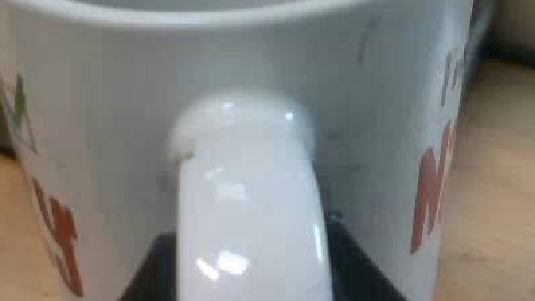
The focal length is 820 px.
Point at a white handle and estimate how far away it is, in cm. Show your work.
Pixel: (254, 272)
Opposite edges: (177, 253), (325, 248)
Span in pixels = sqrt((325 - 177)^2 + (253 - 248)^2) = 148 px
Physical span ≈ 1.6 cm
Distance from the camera = focal length * physical span / span in pixels = 820 * 1.6 / 148 = 8.9 cm
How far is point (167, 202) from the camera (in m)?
0.12
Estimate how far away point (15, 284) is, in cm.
37.2
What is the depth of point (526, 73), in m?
0.44
